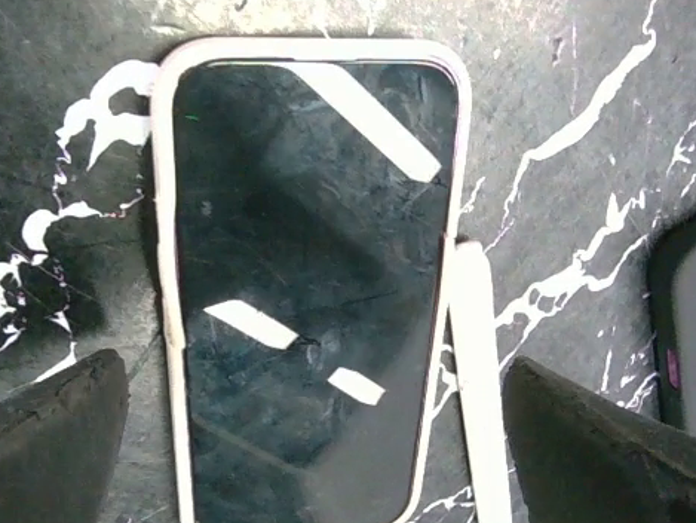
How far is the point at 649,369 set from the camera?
0.804 ft

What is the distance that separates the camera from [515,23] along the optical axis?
169 mm

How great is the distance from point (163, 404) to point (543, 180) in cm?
12.6

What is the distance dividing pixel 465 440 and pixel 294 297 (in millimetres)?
95

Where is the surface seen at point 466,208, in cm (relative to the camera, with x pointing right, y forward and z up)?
(3.4, 18.5, 1.5)

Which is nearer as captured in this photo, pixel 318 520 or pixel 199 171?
pixel 199 171

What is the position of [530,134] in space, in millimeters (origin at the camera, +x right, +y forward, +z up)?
(51, 184, 35)

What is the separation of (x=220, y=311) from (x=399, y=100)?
0.222ft

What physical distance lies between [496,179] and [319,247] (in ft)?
0.191

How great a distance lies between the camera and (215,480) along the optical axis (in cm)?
17.5

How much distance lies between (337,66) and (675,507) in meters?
0.113

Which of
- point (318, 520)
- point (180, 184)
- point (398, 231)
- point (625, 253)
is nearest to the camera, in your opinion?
point (180, 184)

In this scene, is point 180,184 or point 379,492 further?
point 379,492

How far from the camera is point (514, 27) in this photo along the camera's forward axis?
0.169 metres

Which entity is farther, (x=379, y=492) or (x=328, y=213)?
(x=379, y=492)

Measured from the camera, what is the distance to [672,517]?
78 mm

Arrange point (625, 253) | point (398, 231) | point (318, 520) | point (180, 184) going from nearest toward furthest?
point (180, 184)
point (398, 231)
point (318, 520)
point (625, 253)

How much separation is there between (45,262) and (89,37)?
2.01 inches

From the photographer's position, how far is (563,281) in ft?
0.690

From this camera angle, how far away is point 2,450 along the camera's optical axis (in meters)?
0.089

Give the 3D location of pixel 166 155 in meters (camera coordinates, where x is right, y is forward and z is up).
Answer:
(-0.039, 0.138, 0.023)

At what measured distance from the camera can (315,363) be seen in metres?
0.174

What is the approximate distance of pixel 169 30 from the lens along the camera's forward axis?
5.43 inches
